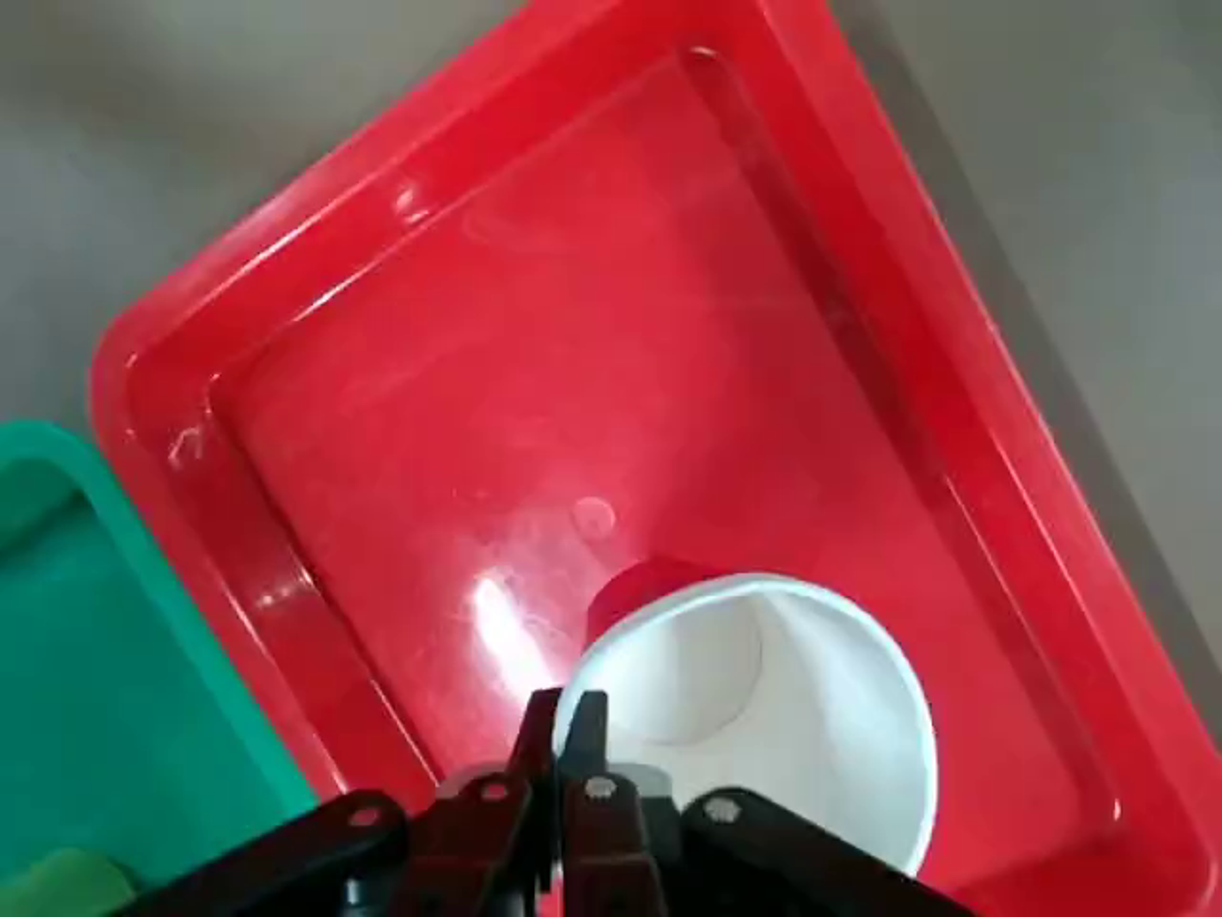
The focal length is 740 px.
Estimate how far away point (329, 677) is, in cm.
26.6
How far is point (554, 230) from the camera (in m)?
0.236
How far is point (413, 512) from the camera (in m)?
0.263
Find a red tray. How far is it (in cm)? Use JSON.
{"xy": [625, 304], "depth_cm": 23.6}
